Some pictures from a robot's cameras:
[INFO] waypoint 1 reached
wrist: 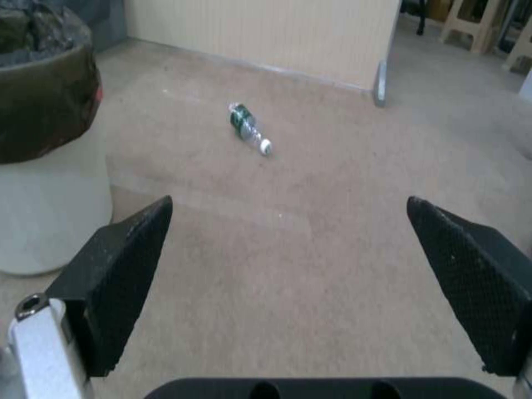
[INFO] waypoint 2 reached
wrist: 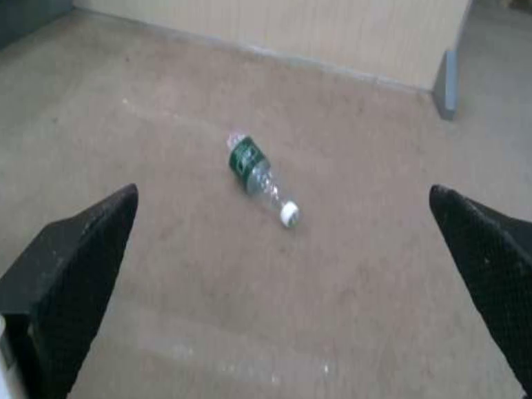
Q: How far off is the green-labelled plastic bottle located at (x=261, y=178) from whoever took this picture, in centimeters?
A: The depth is 58.4 centimeters.
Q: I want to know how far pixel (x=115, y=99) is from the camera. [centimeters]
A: It's 77.8 centimeters away.
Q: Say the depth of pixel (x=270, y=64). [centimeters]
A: Roughly 107.6 centimeters from the viewpoint.
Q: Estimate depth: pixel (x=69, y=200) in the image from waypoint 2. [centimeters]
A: I'd say 55.3 centimeters.
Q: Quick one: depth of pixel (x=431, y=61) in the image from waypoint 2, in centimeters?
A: 107.7 centimeters or so.
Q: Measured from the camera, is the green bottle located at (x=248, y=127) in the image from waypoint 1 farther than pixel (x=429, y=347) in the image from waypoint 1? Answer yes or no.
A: yes
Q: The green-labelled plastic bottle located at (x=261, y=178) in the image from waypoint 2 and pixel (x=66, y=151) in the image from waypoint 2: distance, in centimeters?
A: roughly 38.0 centimeters
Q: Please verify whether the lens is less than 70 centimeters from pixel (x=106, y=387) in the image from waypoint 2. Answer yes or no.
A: yes
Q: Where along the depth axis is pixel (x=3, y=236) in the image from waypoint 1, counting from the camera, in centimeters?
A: About 36.9 centimeters from the camera.
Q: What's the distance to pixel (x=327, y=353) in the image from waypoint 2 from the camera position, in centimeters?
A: About 43.1 centimeters from the camera.
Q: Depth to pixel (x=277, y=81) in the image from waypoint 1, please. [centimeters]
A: About 121.1 centimeters from the camera.
